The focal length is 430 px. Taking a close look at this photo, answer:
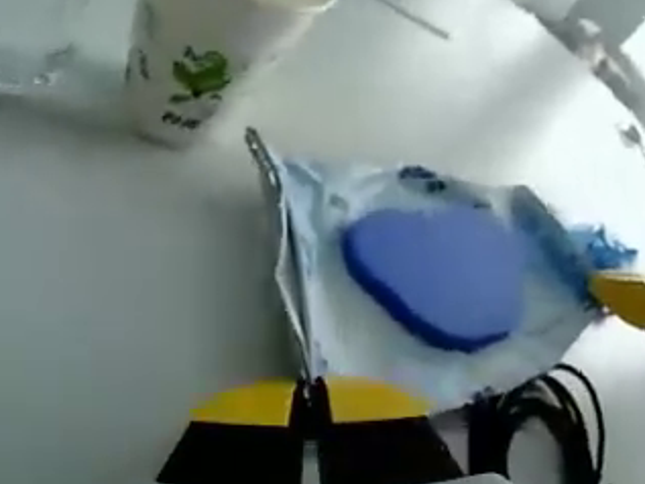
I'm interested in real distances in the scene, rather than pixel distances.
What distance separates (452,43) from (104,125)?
15.95 inches

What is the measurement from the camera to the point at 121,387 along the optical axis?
0.394 feet

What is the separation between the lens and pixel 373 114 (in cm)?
26.6

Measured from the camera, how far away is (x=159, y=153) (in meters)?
0.17

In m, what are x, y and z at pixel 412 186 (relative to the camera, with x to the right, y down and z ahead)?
(0.045, -0.028, 0.213)

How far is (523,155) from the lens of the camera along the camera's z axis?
1.229ft

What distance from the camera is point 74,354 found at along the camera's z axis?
0.383 feet

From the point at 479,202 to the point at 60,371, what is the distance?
213mm

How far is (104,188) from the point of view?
148 millimetres

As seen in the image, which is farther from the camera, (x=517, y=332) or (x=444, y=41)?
(x=444, y=41)

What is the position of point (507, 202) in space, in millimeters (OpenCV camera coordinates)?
(111, -21, 241)

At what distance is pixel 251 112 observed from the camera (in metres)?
0.21

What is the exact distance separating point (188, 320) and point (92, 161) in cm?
7.3

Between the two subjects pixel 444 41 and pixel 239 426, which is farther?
pixel 444 41

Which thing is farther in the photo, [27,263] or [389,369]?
[389,369]

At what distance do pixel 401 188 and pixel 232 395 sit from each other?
5.47 inches

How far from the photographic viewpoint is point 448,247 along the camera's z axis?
7.62 inches
